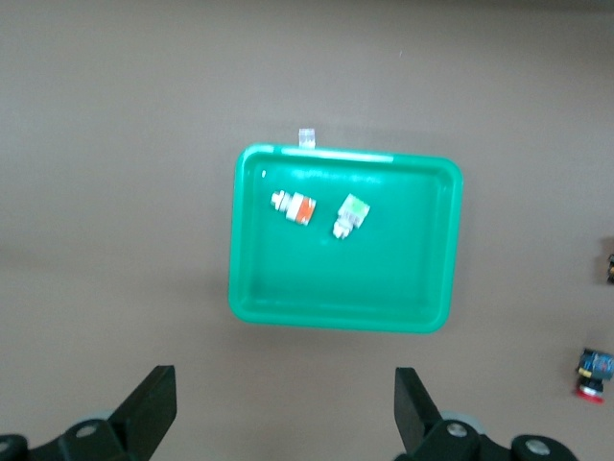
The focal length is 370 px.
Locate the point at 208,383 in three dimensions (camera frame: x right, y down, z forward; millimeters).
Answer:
(-164, 240, 597)

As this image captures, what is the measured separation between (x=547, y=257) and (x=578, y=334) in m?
0.143

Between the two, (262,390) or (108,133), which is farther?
(262,390)

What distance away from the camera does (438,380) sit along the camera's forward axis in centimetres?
60.7

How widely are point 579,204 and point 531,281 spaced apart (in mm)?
142

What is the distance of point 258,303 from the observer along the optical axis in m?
0.569

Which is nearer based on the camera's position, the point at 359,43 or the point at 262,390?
the point at 359,43

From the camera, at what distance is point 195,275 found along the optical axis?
0.576m

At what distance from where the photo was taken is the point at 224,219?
0.567m

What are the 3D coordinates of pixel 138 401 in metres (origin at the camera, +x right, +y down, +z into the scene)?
(-0.056, 0.054, 0.120)

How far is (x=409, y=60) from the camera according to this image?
1.793ft

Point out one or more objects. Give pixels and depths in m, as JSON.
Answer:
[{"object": "tray", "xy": [384, 279], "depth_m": 0.583}]

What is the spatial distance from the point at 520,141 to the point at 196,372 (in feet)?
2.044

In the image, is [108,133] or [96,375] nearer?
[108,133]

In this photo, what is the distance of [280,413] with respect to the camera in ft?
1.988

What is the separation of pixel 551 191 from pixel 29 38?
81.0 centimetres

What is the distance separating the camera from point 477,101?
55.6cm

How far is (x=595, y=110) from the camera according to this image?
564 millimetres
